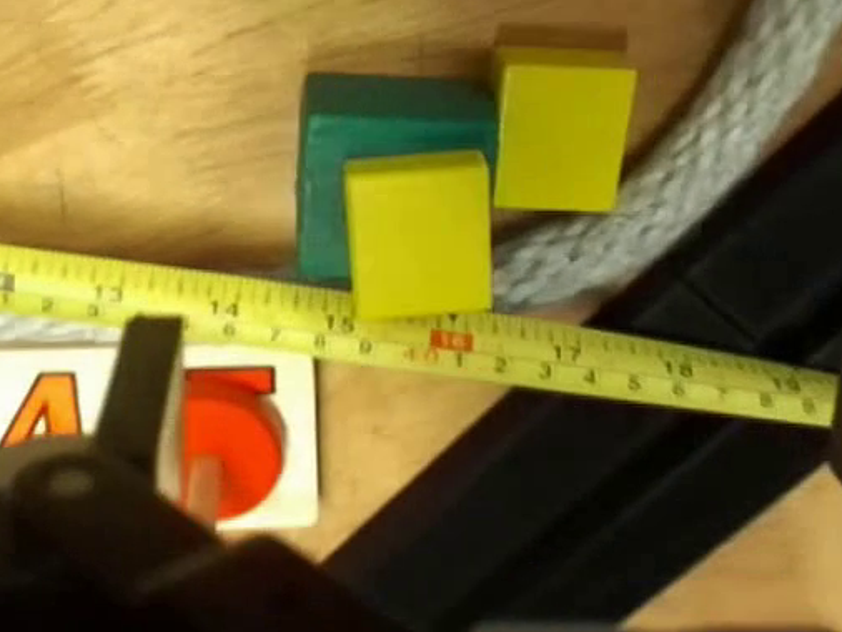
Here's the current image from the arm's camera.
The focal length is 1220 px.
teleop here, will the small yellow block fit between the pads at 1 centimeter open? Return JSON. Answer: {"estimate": false}
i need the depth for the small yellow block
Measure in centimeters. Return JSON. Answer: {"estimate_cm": 24.1}
